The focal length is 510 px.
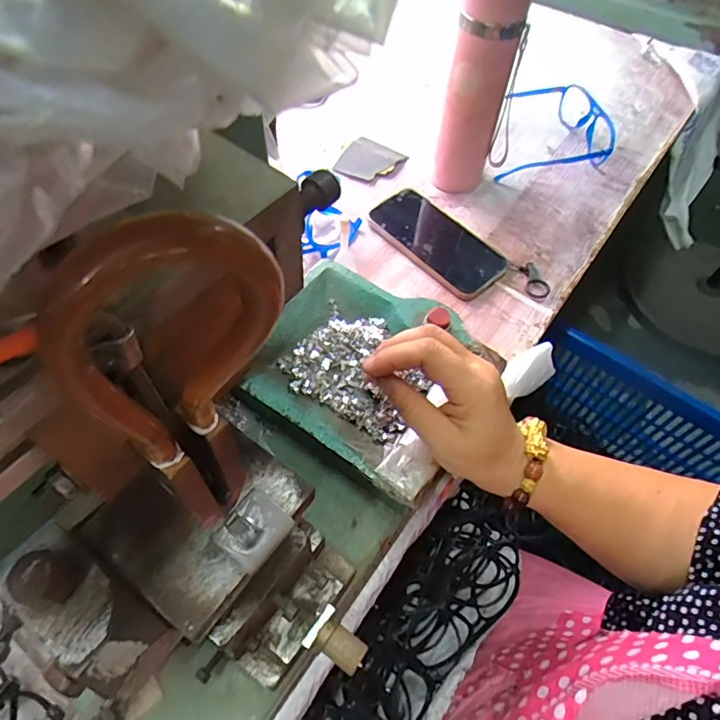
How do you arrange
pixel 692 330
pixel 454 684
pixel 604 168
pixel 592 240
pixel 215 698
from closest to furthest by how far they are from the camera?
pixel 215 698 → pixel 454 684 → pixel 592 240 → pixel 604 168 → pixel 692 330

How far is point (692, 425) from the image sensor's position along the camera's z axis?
2.934ft

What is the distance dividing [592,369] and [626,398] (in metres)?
0.082

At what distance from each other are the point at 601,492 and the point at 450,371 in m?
0.141

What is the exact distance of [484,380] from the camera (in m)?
0.319

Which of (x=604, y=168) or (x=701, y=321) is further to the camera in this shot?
(x=701, y=321)

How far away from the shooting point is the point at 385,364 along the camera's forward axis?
12.74 inches

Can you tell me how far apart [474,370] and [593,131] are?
0.519m

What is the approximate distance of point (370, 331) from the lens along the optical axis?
1.401 feet

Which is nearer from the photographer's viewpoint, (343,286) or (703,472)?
(343,286)

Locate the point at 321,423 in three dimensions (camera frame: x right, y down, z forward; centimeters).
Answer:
(-2.9, 4.7, 37.5)

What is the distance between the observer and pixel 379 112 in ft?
3.321

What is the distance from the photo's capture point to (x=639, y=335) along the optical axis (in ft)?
4.865

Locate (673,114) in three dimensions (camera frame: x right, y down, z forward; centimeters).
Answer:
(46.2, -36.3, 74.7)

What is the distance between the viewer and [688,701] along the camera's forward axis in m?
0.227

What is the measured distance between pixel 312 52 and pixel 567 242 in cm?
112.0

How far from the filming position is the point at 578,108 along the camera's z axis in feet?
2.317

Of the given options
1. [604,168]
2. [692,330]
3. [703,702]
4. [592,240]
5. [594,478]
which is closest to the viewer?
[703,702]

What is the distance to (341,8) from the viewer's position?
1202 mm

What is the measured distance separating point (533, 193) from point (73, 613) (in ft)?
2.060

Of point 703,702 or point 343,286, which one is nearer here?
point 703,702

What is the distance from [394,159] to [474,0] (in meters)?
0.197

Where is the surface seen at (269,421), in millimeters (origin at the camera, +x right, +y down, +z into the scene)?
(-72, 48, 400)
